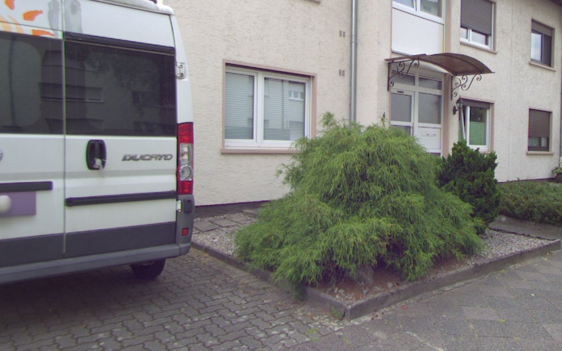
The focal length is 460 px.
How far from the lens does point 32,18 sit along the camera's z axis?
3.42 m

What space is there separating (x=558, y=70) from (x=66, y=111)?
15867 millimetres

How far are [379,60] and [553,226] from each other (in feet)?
13.9

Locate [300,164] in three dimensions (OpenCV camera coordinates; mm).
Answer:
(228, -126, 5185)

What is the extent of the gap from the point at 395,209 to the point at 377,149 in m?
0.62

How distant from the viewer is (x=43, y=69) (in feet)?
11.1

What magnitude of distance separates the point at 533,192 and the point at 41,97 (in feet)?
25.4

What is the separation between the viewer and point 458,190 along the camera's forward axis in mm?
5918

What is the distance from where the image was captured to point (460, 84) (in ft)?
32.7

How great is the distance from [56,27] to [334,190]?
2.66 meters

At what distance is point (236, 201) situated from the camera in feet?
25.3

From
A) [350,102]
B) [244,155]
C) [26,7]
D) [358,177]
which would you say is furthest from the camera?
[350,102]

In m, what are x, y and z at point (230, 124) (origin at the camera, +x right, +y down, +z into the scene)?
(-0.83, -0.83, 7.79)

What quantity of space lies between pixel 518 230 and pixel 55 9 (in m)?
7.00

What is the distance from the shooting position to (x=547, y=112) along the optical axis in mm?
14390

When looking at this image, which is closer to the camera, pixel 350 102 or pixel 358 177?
pixel 358 177

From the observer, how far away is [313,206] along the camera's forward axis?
14.0 ft

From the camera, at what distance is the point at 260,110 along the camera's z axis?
8.05 m

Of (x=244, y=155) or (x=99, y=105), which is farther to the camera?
(x=244, y=155)

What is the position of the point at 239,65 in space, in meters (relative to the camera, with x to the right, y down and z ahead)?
(-0.68, -1.78, 7.74)

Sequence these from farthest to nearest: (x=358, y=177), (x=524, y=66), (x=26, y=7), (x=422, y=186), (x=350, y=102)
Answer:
(x=524, y=66)
(x=350, y=102)
(x=422, y=186)
(x=358, y=177)
(x=26, y=7)

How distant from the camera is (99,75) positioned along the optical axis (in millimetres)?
3611

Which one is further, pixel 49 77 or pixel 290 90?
pixel 290 90
